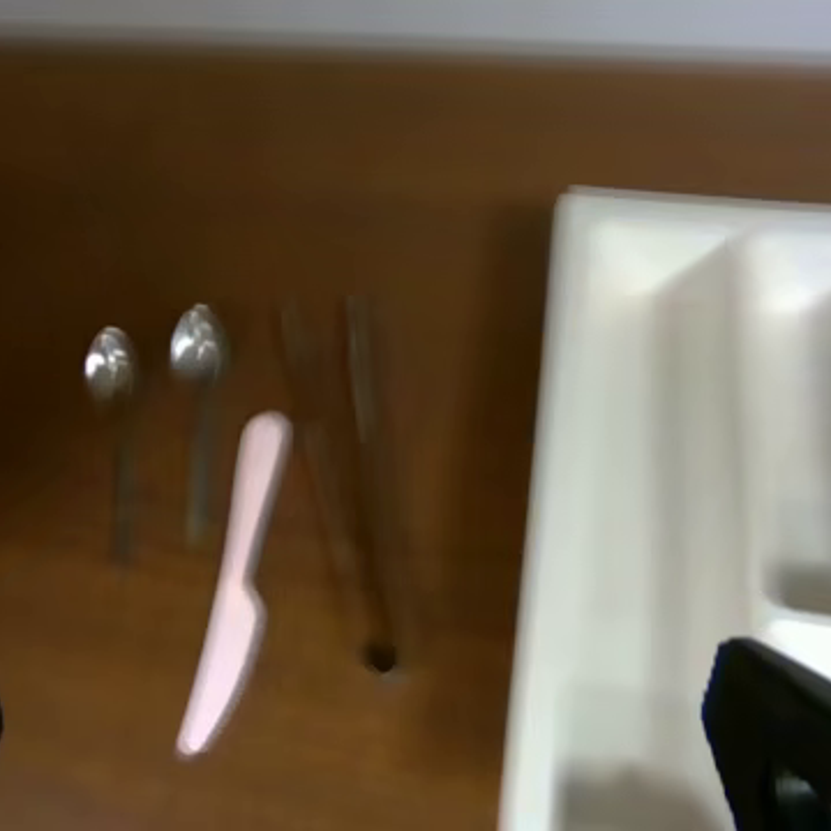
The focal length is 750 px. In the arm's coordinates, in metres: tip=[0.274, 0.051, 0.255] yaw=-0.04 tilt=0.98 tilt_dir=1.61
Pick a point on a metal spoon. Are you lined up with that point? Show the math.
Metal spoon: at (199, 338)
Spot straight below the gripper: (420, 798)
Gap right in the image ≈ -0.120 m
Gap up in the image ≈ 0.238 m
Image right, in the arm's axes = (cos(yaw), sin(yaw)) = (cos(-0.04), sin(-0.04)) = (0.999, -0.040)
Image up, in the arm's axes = (-sin(yaw), cos(yaw)) = (0.040, 0.999)
Move = gap right · image right + gap up · image up = -0.120 · (0.999, -0.040) + 0.238 · (0.040, 0.999) = (-0.110, 0.243) m
Goal = tip + move = (0.274, 0.051) + (-0.110, 0.243) = (0.164, 0.294) m
Distance to move = √((-0.110)² + 0.243²) = 0.267 m
Lined up (within 0.02 m)? 0.267 ≥ 0.02, so no
